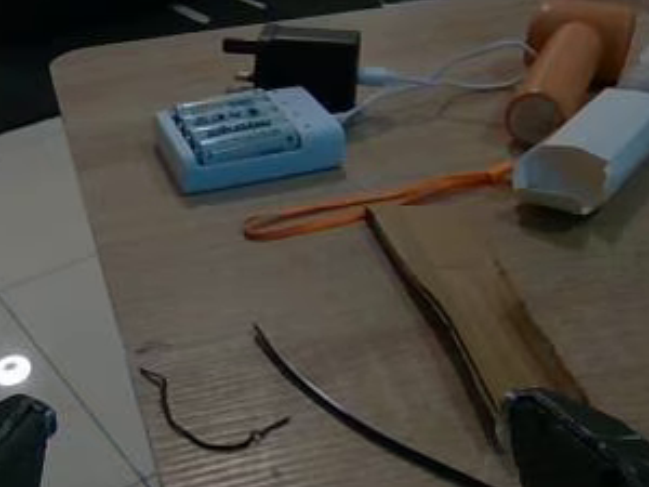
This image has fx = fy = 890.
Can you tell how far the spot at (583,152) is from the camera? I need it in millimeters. 407
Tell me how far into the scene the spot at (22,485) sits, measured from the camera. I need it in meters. 0.09
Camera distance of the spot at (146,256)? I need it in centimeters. 38
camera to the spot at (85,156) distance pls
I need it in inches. 18
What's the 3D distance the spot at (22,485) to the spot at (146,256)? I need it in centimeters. 29
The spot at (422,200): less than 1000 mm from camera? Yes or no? Yes.
